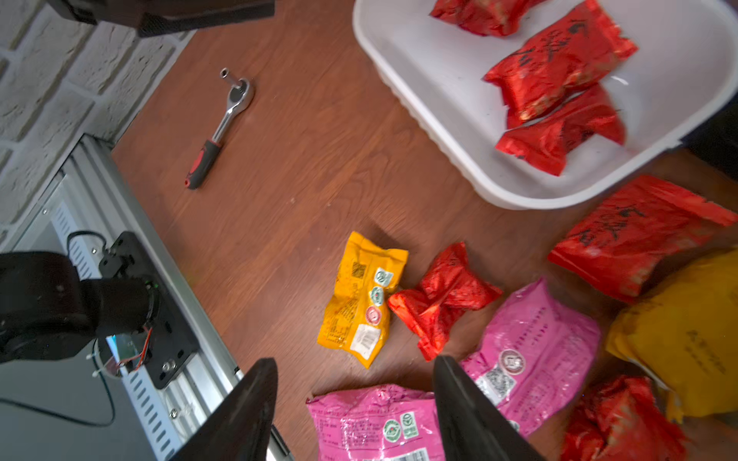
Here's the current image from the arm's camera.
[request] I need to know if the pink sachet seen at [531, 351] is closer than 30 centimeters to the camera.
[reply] Yes
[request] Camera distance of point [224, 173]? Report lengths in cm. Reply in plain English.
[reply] The range from the camera to point [224, 173] is 33.3 centimeters.
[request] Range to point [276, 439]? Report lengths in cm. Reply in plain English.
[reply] The distance from the camera to point [276, 439] is 26.7 centimeters.
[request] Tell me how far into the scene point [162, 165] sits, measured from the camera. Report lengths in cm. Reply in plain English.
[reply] Seen from the camera, point [162, 165] lies at a depth of 36.9 centimeters.
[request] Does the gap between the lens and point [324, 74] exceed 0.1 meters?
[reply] Yes
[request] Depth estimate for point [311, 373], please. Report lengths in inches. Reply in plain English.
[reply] The range from the camera to point [311, 373] is 10.4 inches.
